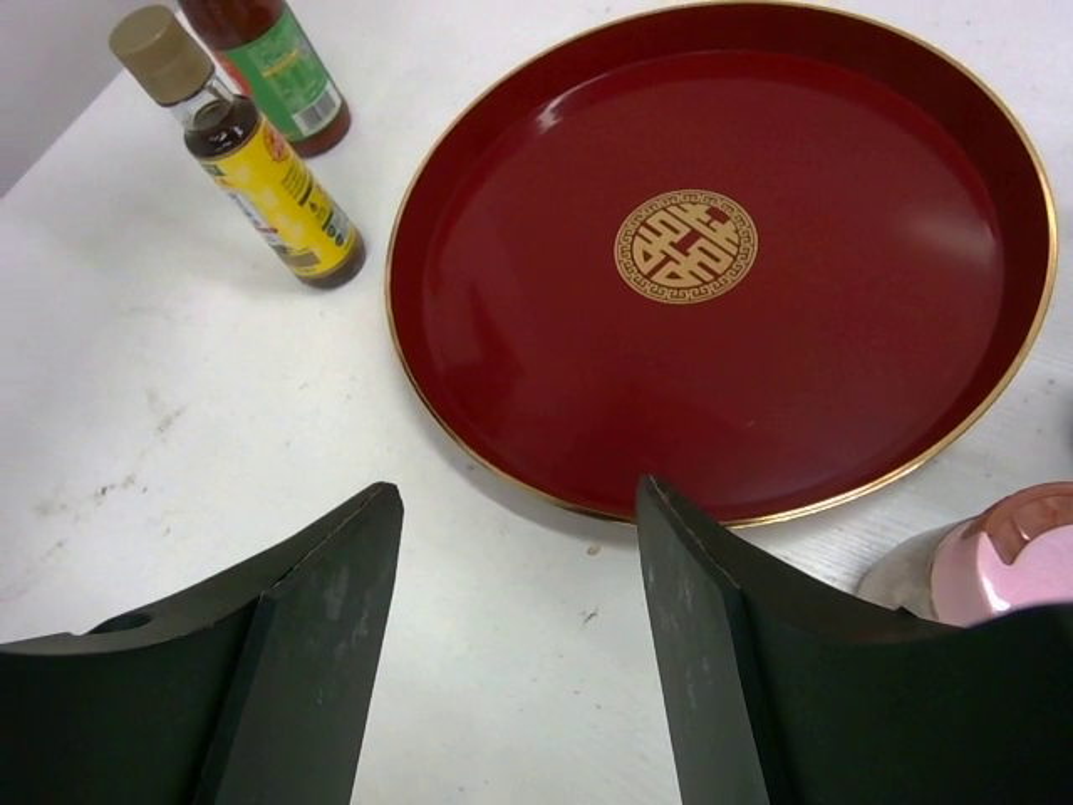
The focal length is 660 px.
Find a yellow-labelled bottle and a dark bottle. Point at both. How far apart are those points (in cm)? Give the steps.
Yellow-labelled bottle: at (247, 158), depth ≈ 29.5 cm
Dark bottle: at (255, 37), depth ≈ 36.0 cm
Difference in the image plane ≈ 9.5 cm
Depth difference = 36.0 − 29.5 = 6.5 cm
Distance = √(difference in the image plane² + depth difference²) = √(9.5² + 6.5²) = 11.5 cm
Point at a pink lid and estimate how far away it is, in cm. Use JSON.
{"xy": [1008, 560], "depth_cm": 15.0}
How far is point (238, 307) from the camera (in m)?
0.39
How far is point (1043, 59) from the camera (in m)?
0.33
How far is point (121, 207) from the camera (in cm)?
45.8
